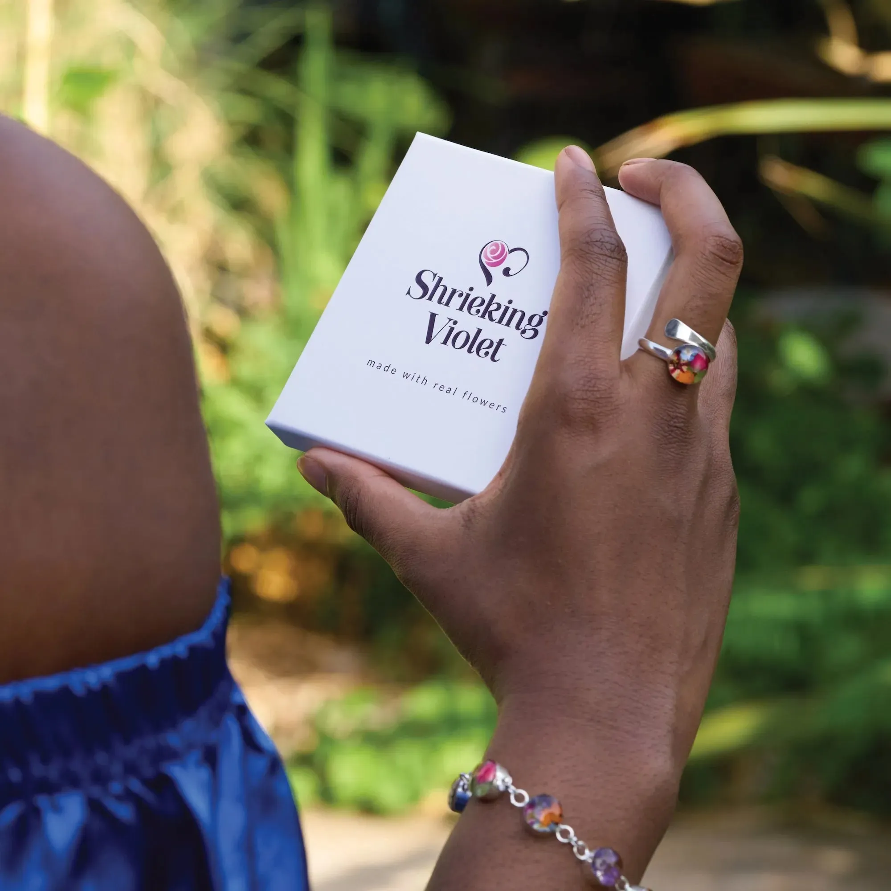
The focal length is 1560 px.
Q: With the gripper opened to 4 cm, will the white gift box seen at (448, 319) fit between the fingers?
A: no
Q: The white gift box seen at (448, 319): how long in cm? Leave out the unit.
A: 10.4
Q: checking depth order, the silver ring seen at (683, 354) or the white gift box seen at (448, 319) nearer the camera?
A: silver ring
